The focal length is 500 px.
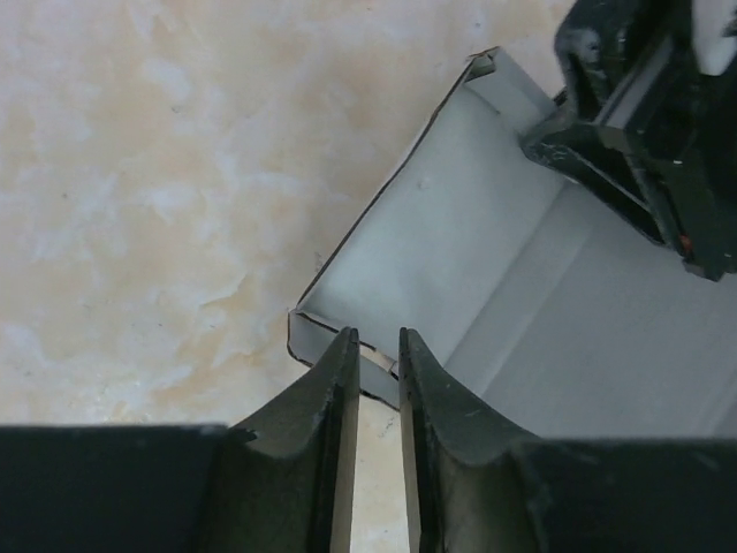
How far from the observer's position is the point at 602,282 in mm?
199

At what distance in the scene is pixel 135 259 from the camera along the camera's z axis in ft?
0.743

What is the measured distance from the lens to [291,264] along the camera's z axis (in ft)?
0.762

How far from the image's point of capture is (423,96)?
24.3cm

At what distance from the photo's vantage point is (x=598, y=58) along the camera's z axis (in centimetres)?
10.4

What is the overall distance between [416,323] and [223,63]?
15.2cm

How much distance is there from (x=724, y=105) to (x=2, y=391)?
0.274 m

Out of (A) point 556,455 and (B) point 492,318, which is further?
(B) point 492,318

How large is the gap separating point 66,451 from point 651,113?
0.107m

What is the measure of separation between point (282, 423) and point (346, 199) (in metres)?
0.167

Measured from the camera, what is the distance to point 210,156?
232mm

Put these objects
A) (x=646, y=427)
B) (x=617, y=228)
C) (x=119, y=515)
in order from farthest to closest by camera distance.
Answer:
(x=617, y=228) > (x=646, y=427) > (x=119, y=515)

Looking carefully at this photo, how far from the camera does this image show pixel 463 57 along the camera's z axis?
0.806 ft

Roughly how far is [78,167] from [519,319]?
0.695 feet

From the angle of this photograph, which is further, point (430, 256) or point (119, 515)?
point (430, 256)

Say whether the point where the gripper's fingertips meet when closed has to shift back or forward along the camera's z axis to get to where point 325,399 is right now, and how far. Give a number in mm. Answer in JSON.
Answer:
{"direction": "back", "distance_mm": 58}

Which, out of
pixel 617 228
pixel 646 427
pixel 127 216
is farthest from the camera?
pixel 127 216

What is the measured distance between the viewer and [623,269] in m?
0.195

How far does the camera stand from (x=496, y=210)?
0.745 feet

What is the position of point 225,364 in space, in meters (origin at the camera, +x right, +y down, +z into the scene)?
(-0.065, 0.040, 0.227)

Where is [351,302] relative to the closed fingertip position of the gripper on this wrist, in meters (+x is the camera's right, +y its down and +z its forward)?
(-0.010, -0.008, 0.068)

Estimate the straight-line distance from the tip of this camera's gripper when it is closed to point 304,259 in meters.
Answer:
0.094

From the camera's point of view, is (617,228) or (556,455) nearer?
(556,455)

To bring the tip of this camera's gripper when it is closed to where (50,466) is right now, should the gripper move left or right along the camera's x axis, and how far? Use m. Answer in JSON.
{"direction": "left", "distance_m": 0.024}

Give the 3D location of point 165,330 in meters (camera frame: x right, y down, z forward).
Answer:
(-0.092, 0.024, 0.226)

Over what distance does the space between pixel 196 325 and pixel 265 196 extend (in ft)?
0.220

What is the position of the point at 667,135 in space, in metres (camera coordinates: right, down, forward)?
(0.062, -0.029, 0.100)
